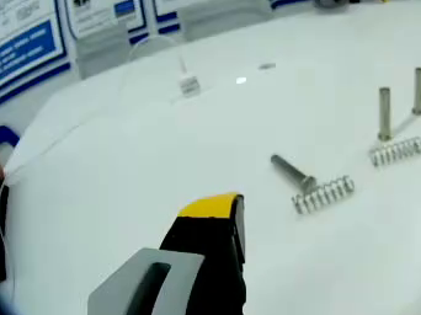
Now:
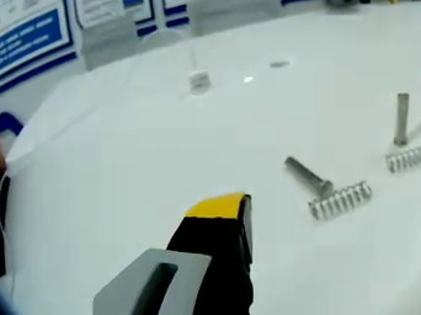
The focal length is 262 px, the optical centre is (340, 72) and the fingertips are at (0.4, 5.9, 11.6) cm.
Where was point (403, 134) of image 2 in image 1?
[387, 129]
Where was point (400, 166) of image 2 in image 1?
[384, 160]
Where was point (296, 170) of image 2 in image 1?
[280, 167]
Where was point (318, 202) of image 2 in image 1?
[301, 197]
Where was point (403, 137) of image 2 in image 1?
[387, 131]
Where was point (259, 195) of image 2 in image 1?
[248, 193]
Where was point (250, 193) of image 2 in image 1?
[242, 193]
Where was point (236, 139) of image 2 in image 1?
[225, 140]
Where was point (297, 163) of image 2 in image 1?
[282, 161]
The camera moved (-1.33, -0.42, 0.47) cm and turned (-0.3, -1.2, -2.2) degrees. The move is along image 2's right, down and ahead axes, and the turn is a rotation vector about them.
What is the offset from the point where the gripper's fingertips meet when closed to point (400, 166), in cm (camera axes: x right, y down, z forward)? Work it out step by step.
Same point in image 1: (384, 160)
Lens distortion: too large to triangulate
Estimated depth ≈ 23.2 cm
Right of the camera ≈ 5.7 cm
Down from the camera ≈ 8.9 cm
Offset = (right, down, depth) − fingertips = (5.7, 8.9, 23.2) − (0.4, 5.9, 11.6) = (5.3, 3.0, 11.6) cm
If I closed now, would that point be between the fingertips? no
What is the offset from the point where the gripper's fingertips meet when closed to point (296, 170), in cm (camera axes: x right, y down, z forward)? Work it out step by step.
Same point in image 1: (280, 167)
Lens distortion: too large to triangulate
Estimated depth ≈ 22.8 cm
Right of the camera ≈ -4.1 cm
Down from the camera ≈ 9.0 cm
Offset = (right, down, depth) − fingertips = (-4.1, 9.0, 22.8) − (0.4, 5.9, 11.6) = (-4.5, 3.1, 11.2) cm
If I closed now, would that point be between the fingertips? no
